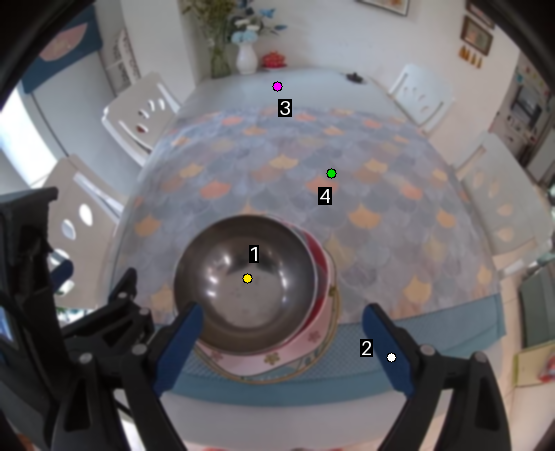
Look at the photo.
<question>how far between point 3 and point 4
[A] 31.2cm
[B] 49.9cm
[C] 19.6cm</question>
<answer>B</answer>
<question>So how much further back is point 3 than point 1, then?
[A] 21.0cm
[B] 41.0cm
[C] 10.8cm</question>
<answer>B</answer>
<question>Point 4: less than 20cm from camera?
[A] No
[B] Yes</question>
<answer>A</answer>
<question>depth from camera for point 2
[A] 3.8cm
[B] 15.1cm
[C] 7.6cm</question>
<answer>C</answer>
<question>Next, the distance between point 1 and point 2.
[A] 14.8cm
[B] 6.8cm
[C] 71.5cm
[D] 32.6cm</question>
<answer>A</answer>
